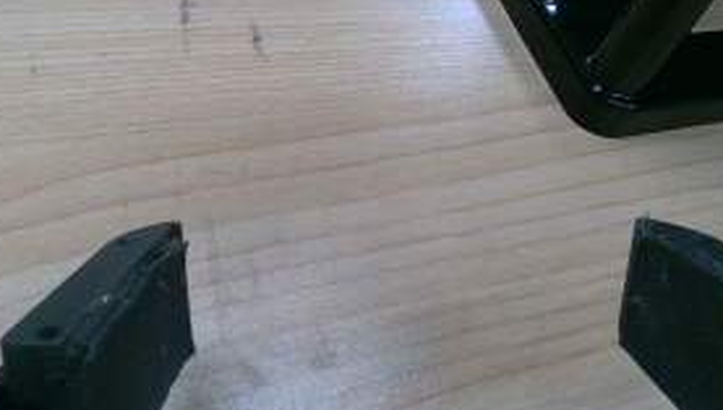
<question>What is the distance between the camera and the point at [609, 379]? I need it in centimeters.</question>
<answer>13.1 cm</answer>
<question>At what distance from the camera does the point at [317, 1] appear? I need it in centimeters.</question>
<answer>19.1 cm</answer>
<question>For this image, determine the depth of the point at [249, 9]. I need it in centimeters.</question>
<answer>18.4 cm</answer>
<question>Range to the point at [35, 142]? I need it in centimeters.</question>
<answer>14.5 cm</answer>
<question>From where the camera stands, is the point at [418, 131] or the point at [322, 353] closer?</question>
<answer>the point at [322, 353]</answer>
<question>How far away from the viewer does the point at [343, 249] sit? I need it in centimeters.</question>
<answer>14.0 cm</answer>
